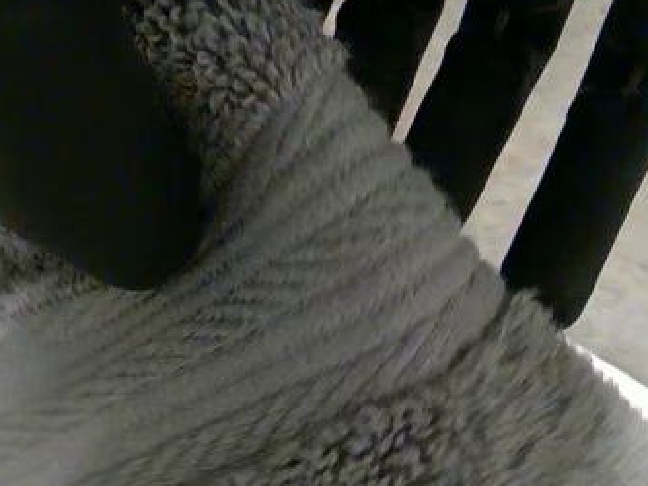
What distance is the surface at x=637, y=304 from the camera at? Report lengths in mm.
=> 634
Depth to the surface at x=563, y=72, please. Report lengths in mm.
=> 630
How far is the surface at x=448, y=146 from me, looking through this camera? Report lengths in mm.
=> 148
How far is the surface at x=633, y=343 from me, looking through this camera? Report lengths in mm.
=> 640
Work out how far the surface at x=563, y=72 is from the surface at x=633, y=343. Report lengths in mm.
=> 229
